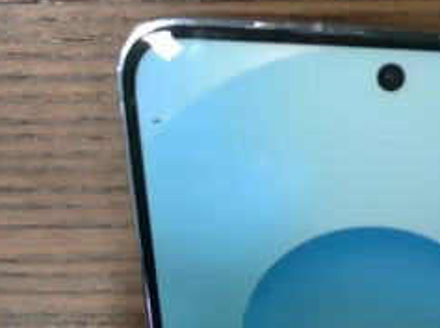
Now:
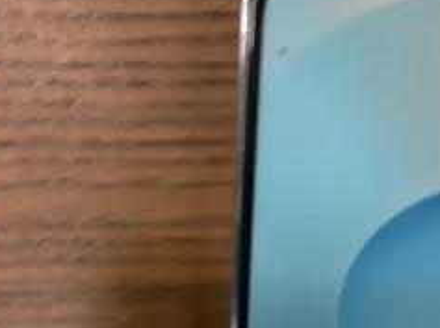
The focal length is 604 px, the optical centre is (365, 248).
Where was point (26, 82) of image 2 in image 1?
out of view
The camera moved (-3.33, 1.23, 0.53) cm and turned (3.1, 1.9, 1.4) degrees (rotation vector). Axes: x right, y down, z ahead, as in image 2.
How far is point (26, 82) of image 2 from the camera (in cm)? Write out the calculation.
Same point in image 1: out of view, so can't triangulate
Depth: about 8.2 cm
